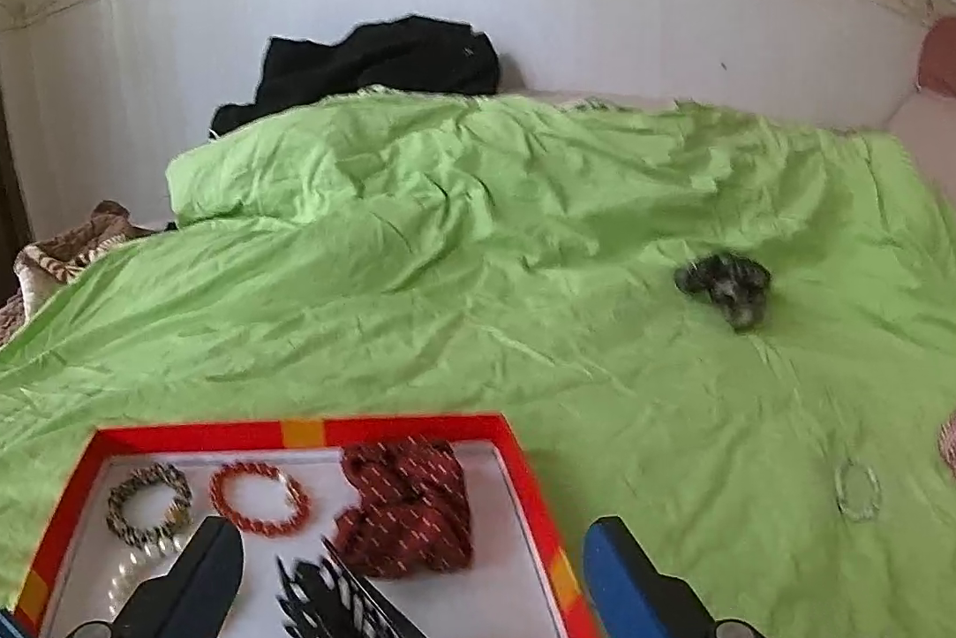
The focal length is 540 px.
[request] Which horizontal direction does the red-rimmed white tray at <538, 548> take toward the dark scrunchie at <725, 283> in this image, right or left?
[reply] Right
[request] Does the width of the red scrunchie at <407, 505> fall short of 30 millimeters? Answer yes or no.
[reply] No
[request] When the dark scrunchie at <725, 283> is moved to the red scrunchie at <407, 505>, does it go right or left in the photo?
[reply] Left
[request] Look at the dark scrunchie at <725, 283>. Is the red scrunchie at <407, 505> closer to the camera than that, or farther?
[reply] Closer
[request] To get to the dark scrunchie at <725, 283>, does the red-rimmed white tray at <538, 548> need to travel up or down in the frame?
[reply] Up
[request] In this wrist-camera image, is the dark scrunchie at <725, 283> closer to the camera than the red-rimmed white tray at <538, 548> or farther from it?
[reply] Farther
